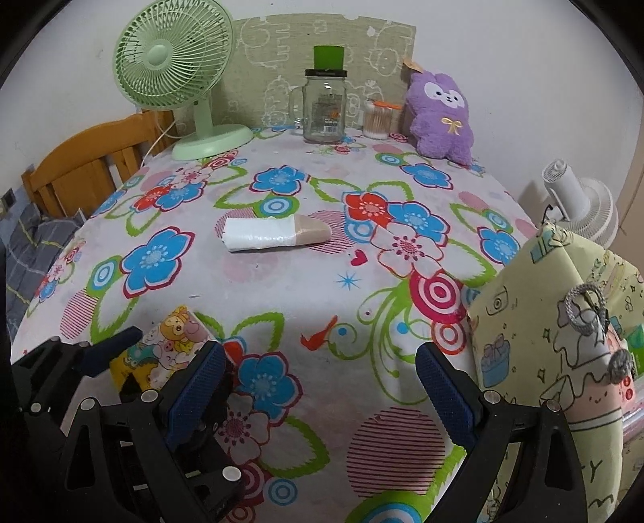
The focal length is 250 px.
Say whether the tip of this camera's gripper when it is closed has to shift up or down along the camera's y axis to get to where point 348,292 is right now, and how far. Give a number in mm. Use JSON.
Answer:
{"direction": "up", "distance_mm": 24}

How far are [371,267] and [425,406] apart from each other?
115mm

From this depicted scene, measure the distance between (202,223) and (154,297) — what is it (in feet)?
0.32

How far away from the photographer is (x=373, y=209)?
25.5cm

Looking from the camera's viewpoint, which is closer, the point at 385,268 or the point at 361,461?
the point at 361,461

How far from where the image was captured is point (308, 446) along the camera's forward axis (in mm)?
111

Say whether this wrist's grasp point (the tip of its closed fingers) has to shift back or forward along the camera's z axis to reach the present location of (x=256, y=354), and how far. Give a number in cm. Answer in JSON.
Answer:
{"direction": "forward", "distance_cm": 1.9}

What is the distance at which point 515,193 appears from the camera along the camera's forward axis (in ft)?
1.85

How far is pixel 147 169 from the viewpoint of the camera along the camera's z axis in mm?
363

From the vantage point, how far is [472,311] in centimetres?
14.6

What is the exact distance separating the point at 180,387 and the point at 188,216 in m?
0.23

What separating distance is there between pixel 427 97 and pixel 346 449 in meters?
0.53

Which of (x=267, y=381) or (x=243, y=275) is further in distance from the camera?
(x=243, y=275)

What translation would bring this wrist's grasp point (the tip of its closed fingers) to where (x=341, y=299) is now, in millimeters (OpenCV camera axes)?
(14, -20, 49)

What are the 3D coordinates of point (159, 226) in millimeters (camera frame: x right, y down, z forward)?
(-184, -57, 238)

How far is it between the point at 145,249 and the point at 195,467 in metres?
0.23

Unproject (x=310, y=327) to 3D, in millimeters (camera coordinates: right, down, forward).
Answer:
(-6, 34, 162)

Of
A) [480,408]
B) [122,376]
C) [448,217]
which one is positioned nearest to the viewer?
[480,408]

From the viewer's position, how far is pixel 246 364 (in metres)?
0.14

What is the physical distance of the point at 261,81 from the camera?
16.21 inches

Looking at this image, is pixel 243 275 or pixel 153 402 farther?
pixel 243 275

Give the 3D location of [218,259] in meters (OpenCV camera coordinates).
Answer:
(-0.088, -0.014, 0.202)

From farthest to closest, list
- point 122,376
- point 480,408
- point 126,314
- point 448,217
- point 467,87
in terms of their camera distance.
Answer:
point 467,87 > point 448,217 > point 126,314 > point 122,376 > point 480,408

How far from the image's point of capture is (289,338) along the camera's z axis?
15.6 centimetres

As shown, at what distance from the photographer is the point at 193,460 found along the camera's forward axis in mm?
66

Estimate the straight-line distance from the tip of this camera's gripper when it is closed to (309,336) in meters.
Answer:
0.03
